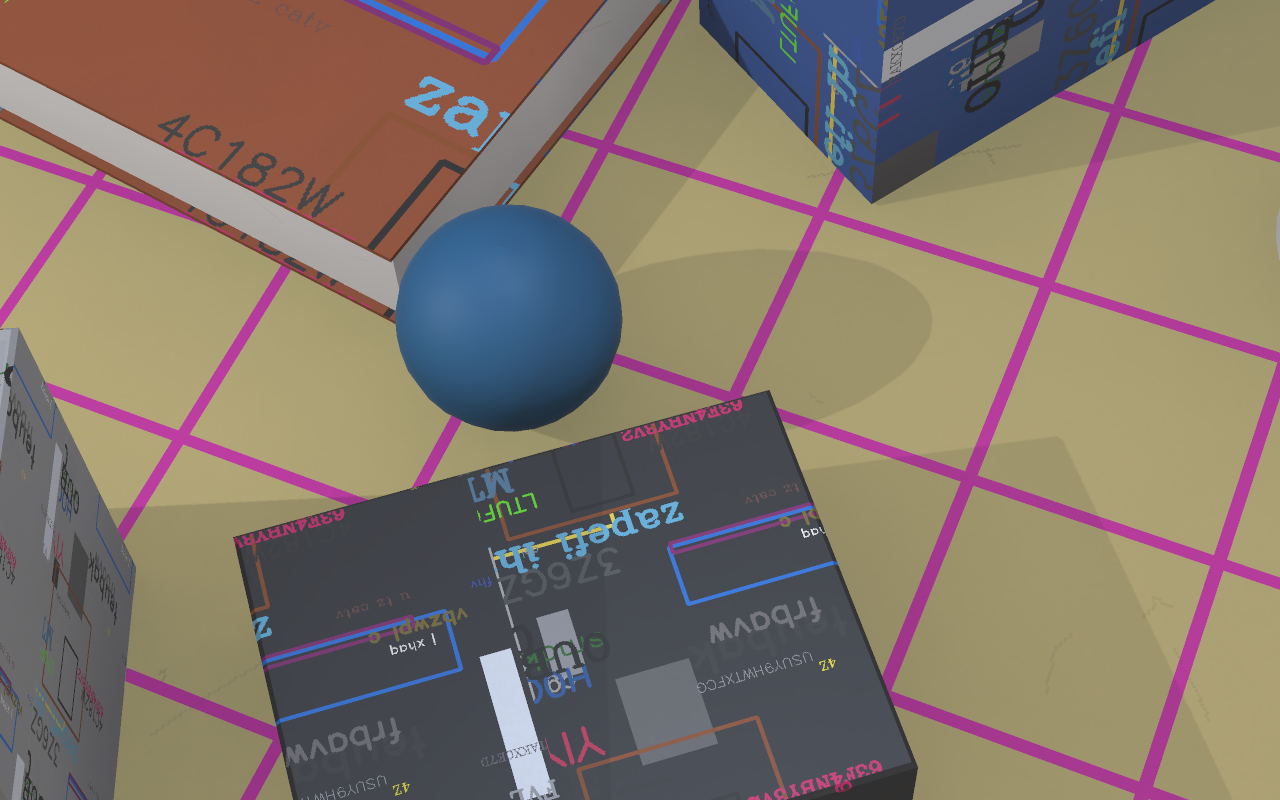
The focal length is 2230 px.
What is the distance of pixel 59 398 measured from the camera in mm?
410

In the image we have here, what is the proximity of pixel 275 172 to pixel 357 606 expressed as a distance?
0.10 meters

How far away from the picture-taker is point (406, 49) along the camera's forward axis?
0.42 meters

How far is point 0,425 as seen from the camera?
31.7cm

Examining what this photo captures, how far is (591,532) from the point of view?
358 mm

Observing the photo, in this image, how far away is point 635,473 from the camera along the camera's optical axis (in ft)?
1.19

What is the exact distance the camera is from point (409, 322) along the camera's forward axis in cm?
38.0

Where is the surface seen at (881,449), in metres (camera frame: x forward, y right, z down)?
(0.397, 0.043, 0.009)

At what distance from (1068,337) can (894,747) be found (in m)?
0.10

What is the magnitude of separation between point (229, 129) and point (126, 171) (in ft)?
0.11

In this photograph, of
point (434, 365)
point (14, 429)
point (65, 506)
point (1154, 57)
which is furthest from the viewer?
point (1154, 57)

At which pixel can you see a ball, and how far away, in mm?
(508, 317), 372 mm

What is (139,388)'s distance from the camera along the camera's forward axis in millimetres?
411

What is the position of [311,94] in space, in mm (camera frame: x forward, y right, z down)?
(417, -62, -57)

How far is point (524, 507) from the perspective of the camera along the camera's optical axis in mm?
361

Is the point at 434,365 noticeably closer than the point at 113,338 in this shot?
Yes

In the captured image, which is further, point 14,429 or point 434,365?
point 434,365

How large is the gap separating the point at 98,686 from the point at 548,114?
0.14 m
